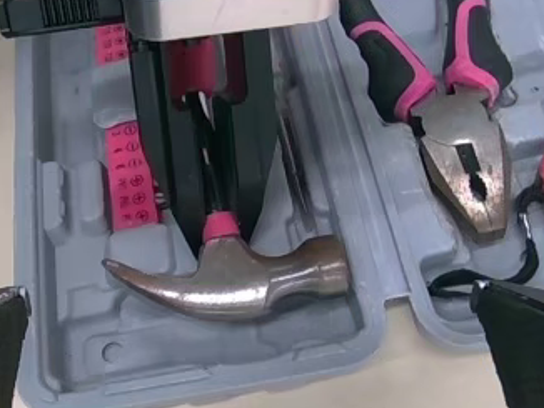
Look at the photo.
Depth to the spot at x=227, y=29, please.
A. 5.4 inches B. 10.5 inches C. 1.4 inches D. 2.7 inches
Answer: A.
What's the camera's distance to the spot at x=337, y=303?
A. 8.8 inches B. 5.1 inches C. 15.2 inches D. 26.1 inches
Answer: A.
how far away is the spot at x=426, y=37 from the camera in this shot
A. 33.0 inches B. 10.6 inches C. 18.7 inches
Answer: B.
Tell me the distance from the viewpoint to the spot at x=109, y=312.
A. 1.8 inches B. 0.8 inches C. 8.9 inches D. 4.0 inches
Answer: C.
